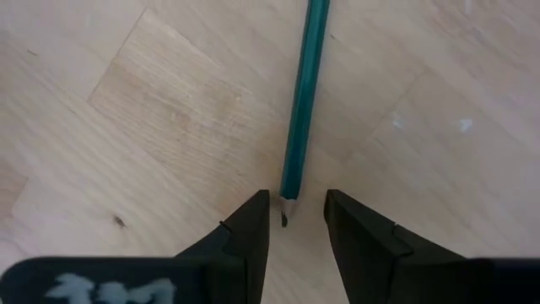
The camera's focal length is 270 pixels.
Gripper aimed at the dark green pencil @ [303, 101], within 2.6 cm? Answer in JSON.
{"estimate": false}
